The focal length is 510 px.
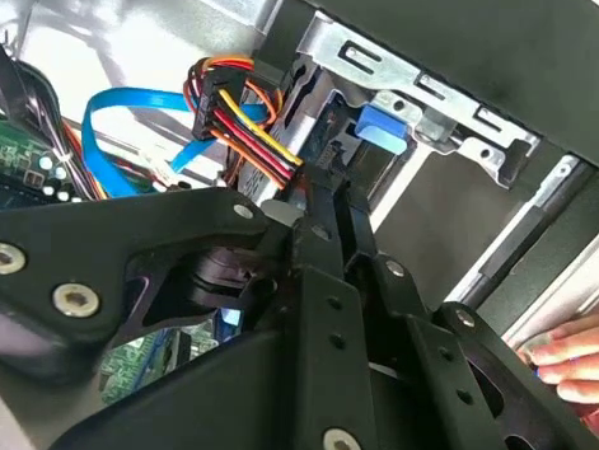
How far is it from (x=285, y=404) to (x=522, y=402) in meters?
0.06

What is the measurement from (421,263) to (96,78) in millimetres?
220

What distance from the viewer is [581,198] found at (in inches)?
6.58

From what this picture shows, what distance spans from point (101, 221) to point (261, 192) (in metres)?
0.12

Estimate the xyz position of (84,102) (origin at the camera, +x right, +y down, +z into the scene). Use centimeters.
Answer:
(-13.3, -7.6, 31.1)

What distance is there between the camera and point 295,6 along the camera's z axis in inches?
5.31

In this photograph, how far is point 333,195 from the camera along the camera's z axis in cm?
15.3

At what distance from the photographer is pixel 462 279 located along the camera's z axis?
189 millimetres

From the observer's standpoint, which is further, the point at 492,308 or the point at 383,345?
the point at 492,308

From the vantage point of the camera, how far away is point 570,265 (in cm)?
18.0

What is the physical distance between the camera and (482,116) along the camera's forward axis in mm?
156

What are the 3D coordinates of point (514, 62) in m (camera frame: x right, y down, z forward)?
(0.060, -0.046, 0.142)

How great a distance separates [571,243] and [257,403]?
0.14 m

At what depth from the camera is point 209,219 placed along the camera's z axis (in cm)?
10.1

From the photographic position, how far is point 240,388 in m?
0.07

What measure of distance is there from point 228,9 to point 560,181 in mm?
120

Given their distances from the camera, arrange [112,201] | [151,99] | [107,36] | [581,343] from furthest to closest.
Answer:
[581,343], [107,36], [151,99], [112,201]

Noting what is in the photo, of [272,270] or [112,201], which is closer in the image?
[112,201]

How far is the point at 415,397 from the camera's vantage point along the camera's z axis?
8.7 cm

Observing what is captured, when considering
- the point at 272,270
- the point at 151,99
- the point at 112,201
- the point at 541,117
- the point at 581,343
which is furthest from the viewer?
the point at 581,343

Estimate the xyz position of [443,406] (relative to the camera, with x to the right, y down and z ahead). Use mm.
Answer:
(23, 28, 79)

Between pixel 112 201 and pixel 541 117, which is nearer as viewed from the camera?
pixel 112 201

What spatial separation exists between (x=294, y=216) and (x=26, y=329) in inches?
2.97
